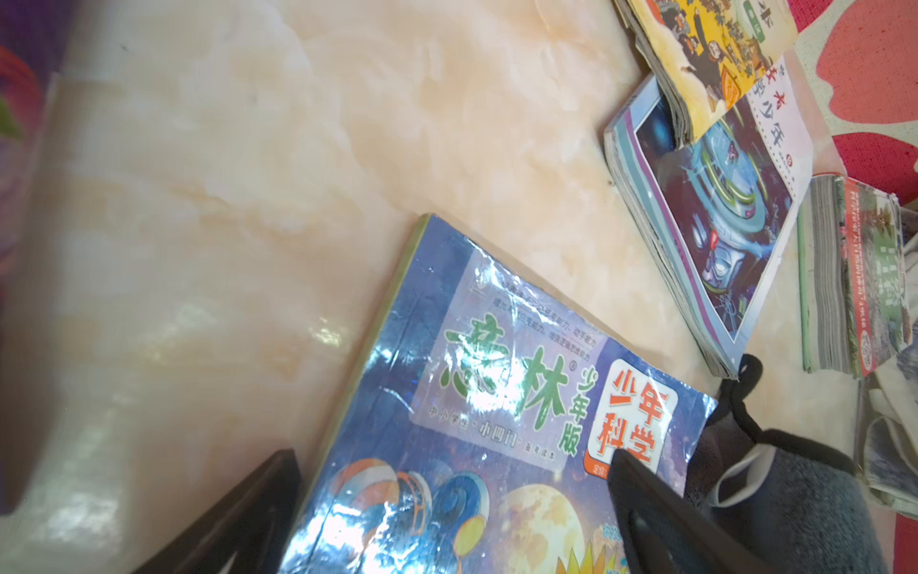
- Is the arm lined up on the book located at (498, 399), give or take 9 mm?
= no
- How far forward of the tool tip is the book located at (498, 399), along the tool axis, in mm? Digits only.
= 31
